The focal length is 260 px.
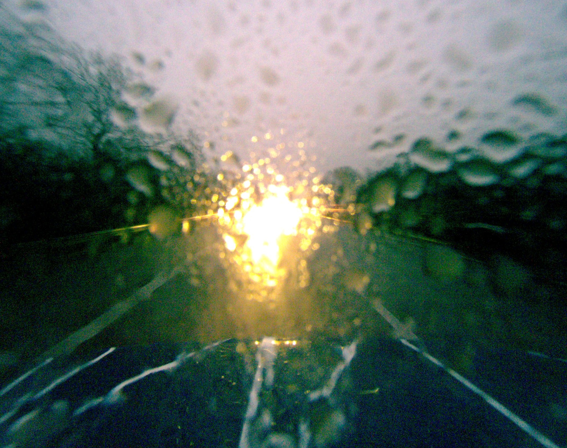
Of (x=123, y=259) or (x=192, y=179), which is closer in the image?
(x=123, y=259)

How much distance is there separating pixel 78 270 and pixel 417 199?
63.4m

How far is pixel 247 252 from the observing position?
9.31 meters

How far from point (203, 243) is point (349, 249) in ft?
21.6

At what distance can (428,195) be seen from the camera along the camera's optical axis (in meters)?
61.3

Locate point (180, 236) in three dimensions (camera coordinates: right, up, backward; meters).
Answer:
(-6.03, -0.69, -15.10)

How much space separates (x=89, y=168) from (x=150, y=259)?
41.0m

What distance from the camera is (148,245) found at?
11677mm

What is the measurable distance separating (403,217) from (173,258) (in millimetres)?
11503

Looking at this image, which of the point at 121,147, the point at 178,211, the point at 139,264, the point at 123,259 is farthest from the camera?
the point at 121,147

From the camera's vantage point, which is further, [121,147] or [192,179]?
[192,179]

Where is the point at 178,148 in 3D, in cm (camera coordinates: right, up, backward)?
(-2571, 1857, -6185)

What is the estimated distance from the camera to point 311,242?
11.1m

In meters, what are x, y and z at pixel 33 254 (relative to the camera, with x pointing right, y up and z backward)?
(-6.95, -0.83, -7.00)

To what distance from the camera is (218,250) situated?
991cm

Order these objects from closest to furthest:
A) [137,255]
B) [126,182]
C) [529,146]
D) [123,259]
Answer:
[123,259]
[137,255]
[126,182]
[529,146]

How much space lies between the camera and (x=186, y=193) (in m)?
61.1

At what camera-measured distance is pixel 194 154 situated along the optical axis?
70375 millimetres

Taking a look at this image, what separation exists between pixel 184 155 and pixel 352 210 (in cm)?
5925

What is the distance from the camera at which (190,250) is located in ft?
33.6

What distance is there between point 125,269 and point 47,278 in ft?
5.67

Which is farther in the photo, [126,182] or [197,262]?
[126,182]

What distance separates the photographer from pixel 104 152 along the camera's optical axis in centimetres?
3753
